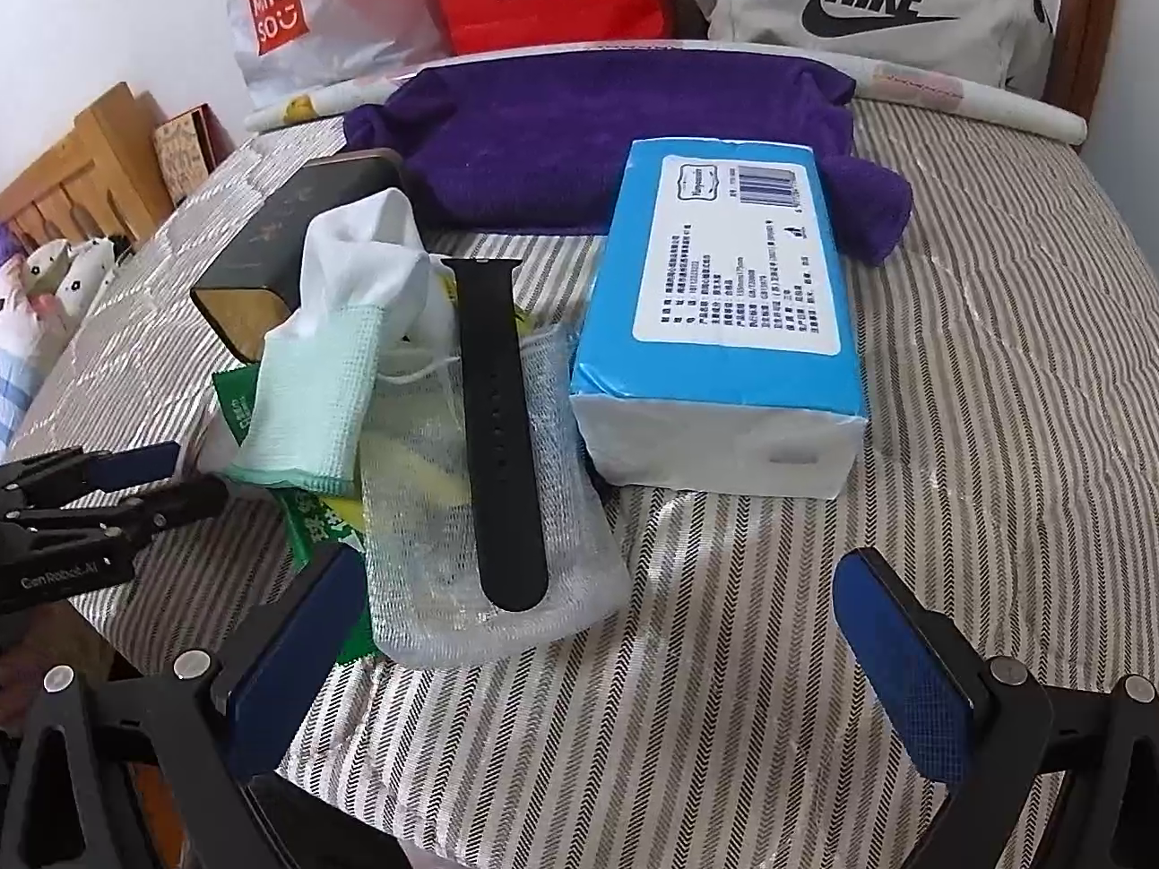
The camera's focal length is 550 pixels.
### Distance of the striped mattress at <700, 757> from the lens? Roughly is fine.
approximately 14 cm

### Distance of the blue tissue pack from the lens? Roughly is fine.
approximately 16 cm

### Distance of the purple towel at <521, 146> from the lens? Roughly is fine.
approximately 37 cm

